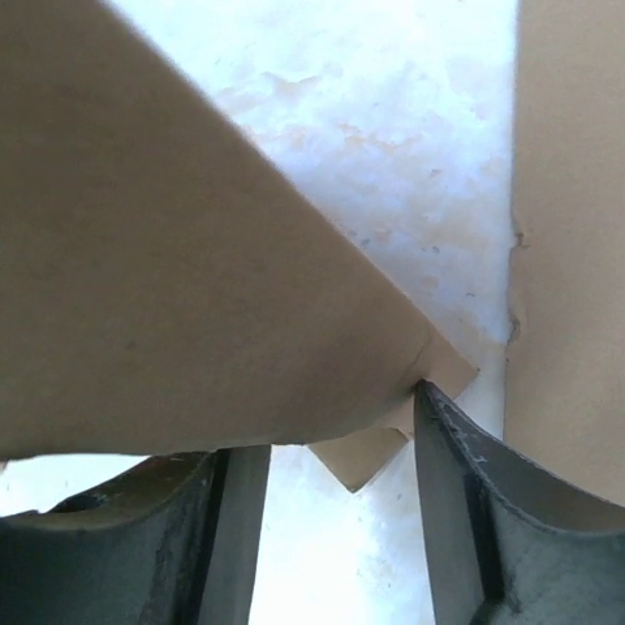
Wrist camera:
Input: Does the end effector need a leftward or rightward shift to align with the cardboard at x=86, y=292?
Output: left
